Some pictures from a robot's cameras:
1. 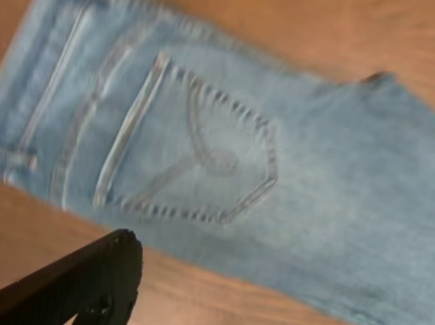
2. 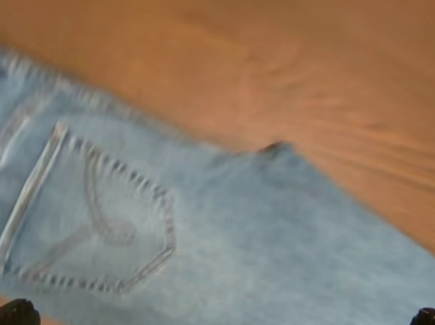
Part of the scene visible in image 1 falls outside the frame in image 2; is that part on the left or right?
left
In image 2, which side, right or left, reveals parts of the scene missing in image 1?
right
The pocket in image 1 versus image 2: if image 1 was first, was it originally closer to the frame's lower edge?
no
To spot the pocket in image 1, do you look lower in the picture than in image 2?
no
